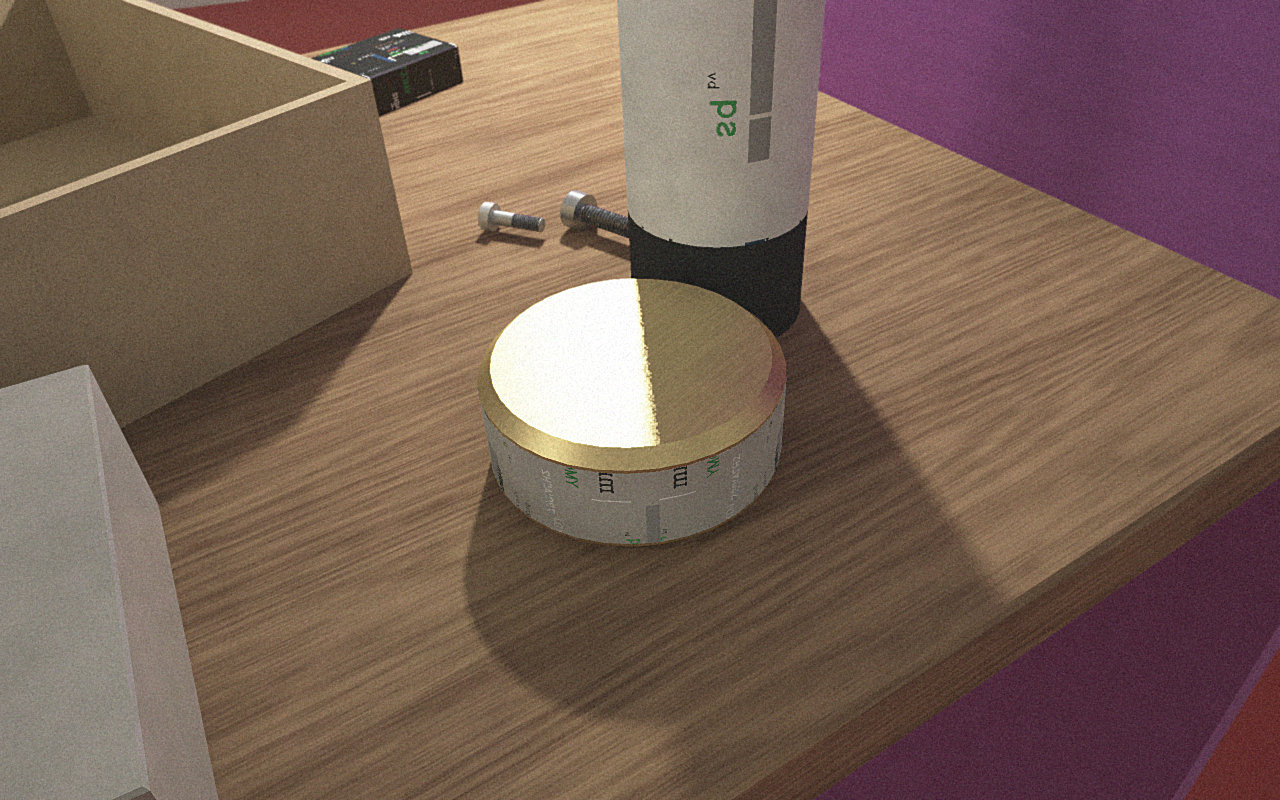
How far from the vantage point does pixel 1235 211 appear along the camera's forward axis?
13.12 inches

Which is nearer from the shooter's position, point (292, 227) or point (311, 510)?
point (311, 510)

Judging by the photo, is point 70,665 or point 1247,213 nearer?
point 70,665

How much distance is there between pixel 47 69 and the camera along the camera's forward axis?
0.471m

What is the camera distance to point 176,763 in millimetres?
175

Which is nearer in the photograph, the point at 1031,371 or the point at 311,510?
the point at 311,510

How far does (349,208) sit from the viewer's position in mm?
332

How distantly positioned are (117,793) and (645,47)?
21.4 centimetres

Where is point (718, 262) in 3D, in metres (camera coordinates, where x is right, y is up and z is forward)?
(0.024, 0.043, 0.298)

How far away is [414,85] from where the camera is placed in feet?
1.626

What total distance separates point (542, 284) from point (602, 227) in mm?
39

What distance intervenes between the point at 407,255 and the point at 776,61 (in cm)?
16.4

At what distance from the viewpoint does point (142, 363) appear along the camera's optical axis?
29.7 centimetres

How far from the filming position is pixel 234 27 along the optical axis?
267.3 centimetres

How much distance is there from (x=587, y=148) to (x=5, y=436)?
0.948 ft

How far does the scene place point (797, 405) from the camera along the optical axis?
0.973 feet

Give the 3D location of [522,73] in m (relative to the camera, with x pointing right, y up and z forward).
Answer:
(-0.065, 0.180, 0.527)

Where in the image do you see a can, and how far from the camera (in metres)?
[633,411], 0.242 metres
